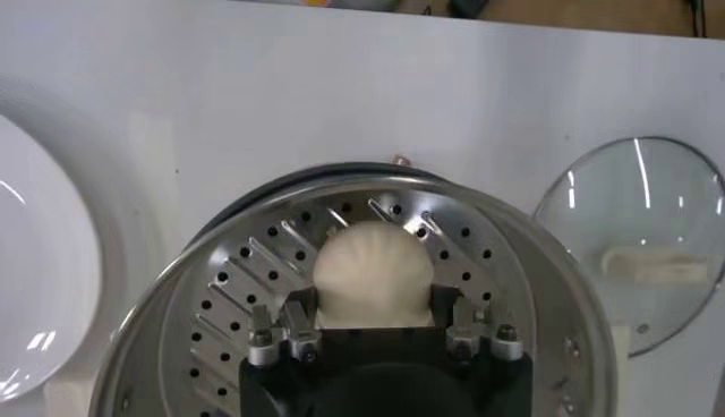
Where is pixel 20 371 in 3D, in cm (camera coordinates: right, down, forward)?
(-34.3, 15.5, 36.9)

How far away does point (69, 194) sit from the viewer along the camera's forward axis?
340 mm

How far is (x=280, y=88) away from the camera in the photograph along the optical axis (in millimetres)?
371

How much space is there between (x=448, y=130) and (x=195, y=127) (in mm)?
261

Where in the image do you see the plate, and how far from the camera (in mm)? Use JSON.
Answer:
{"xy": [34, 283], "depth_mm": 365}

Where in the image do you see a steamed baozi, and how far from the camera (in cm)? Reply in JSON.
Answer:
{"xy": [373, 272], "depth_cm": 21.9}

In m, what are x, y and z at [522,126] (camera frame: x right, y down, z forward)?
(0.176, -0.099, 0.416)

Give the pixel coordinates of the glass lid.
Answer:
[640, 203]

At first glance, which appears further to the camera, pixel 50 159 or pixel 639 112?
pixel 639 112

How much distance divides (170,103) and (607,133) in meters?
0.478

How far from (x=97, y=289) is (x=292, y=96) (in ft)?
0.875

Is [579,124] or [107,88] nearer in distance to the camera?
[107,88]

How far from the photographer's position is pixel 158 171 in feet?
1.215

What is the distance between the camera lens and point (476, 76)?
15.61 inches

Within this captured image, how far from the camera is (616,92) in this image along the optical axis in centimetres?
42.3

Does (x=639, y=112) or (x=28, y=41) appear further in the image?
(x=639, y=112)

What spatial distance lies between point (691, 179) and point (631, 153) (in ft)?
0.313

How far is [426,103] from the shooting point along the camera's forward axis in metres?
0.396

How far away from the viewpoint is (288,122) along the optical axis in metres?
0.379

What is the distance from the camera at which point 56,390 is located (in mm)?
203
